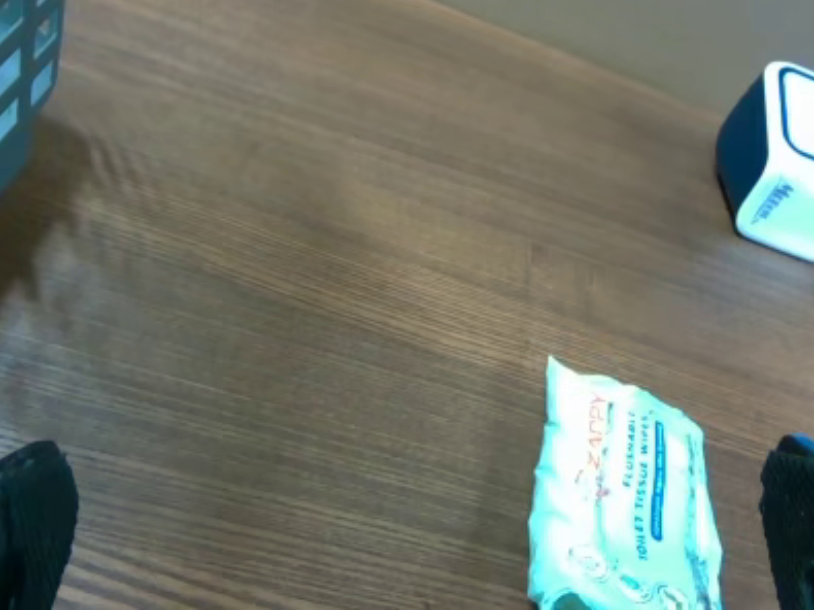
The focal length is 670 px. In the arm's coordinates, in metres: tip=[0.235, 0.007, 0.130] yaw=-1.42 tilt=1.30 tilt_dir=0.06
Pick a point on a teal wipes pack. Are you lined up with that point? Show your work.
Teal wipes pack: at (623, 534)
Going straight down, the gripper lands: below the picture
Gap right in the picture ≈ 0.118 m
Gap up in the picture ≈ 0.057 m
Picture right, in the arm's axes = (cos(yaw), sin(yaw)) = (cos(-1.42), sin(-1.42)) = (0.150, -0.989)
Picture up, in the arm's axes = (-sin(yaw), cos(yaw)) = (0.989, 0.150)
Move = gap right × picture right + gap up × picture up = 0.118 × (0.150, -0.989) + 0.057 × (0.989, 0.150) = (0.074, -0.108) m
Target = tip + move = (0.235, 0.007) + (0.074, -0.108) = (0.309, -0.101) m
Length of the move = √(0.074² + (-0.108)²) = 0.131 m
Lined up (within 0.02 m)? 0.131 ≥ 0.02, so no
